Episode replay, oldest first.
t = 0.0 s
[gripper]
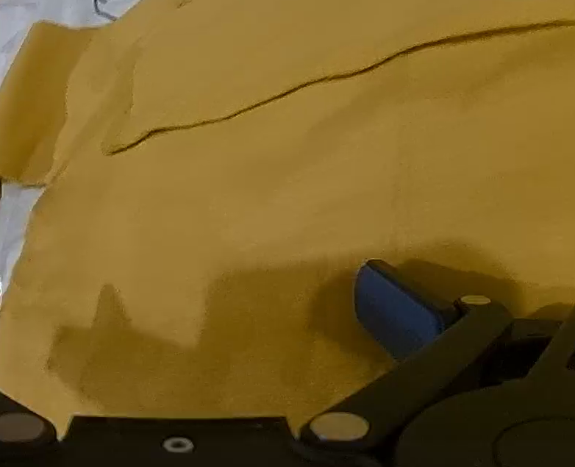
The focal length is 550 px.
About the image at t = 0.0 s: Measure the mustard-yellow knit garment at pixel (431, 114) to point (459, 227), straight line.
They're about 4.0 cm apart.
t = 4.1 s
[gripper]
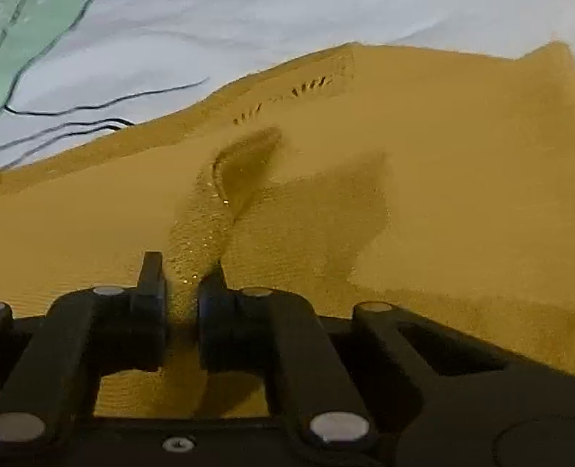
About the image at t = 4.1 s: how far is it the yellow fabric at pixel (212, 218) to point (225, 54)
About 12.8 cm.
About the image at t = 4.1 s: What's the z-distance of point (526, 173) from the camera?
Its depth is about 14.9 cm.
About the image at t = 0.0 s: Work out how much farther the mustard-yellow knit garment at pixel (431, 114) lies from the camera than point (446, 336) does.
About 7.6 cm.
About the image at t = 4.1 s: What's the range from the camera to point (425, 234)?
Looks like 14.8 cm.
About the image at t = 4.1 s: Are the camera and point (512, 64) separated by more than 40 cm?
no
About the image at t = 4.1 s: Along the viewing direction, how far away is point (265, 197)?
It's roughly 16.0 cm from the lens.
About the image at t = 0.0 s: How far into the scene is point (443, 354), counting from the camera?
That's 8.2 cm.
